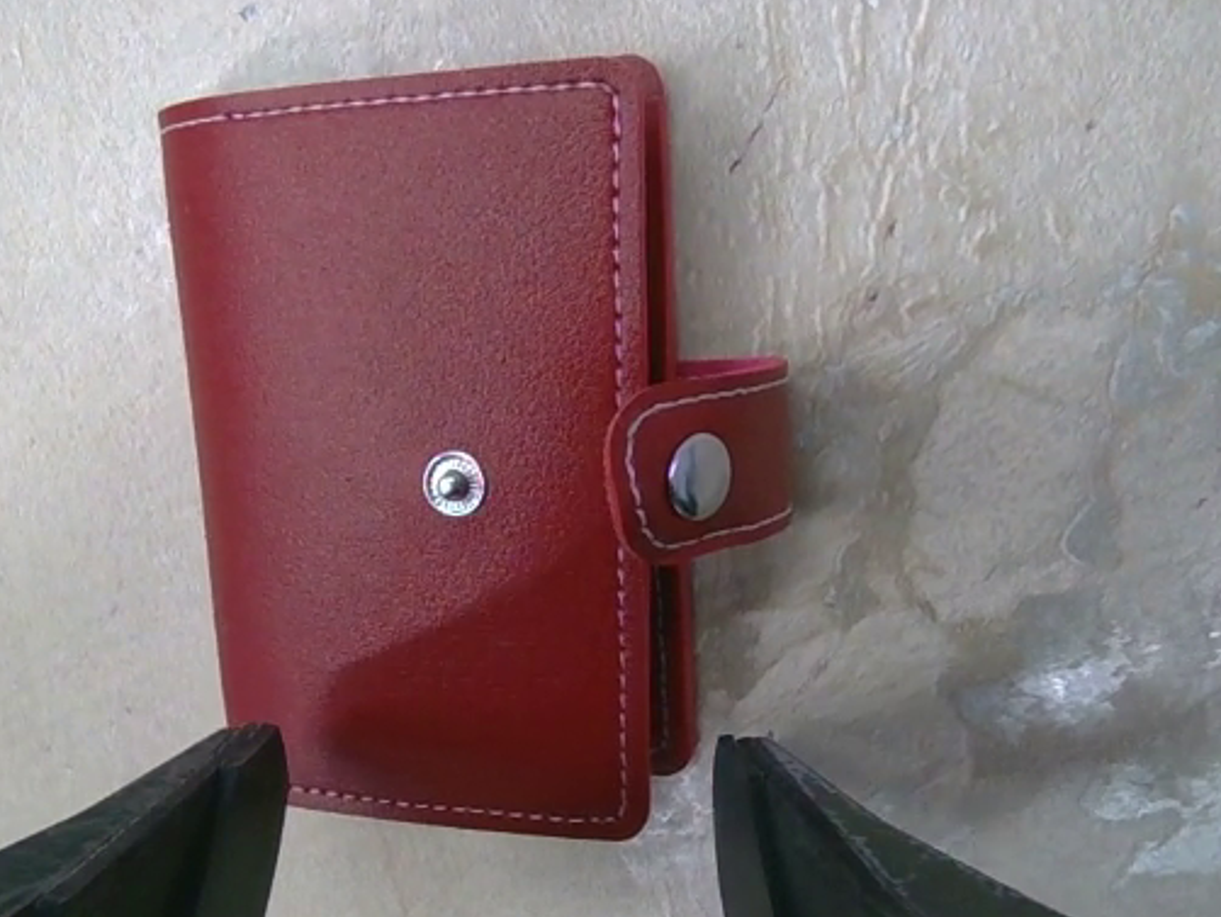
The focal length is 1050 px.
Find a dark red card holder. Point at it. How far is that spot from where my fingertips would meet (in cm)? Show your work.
Where the fingertips would meet: at (496, 753), depth: about 14.8 cm
Dark red card holder: at (480, 465), depth: about 14.1 cm
Forward = object depth - fingertip depth = 14.1 - 14.8 = -0.7 cm
Right of the fingertips: about -0.2 cm
Down from the fingertips: about -4.0 cm
Straight-line distance = sqrt(forward^2 + right^2 + down^2) = sqrt((-0.7)^2 + (-0.2)^2 + (-4.0)^2) = 4.1 cm
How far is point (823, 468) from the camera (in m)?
0.149
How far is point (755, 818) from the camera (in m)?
0.121
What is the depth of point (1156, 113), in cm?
12.6
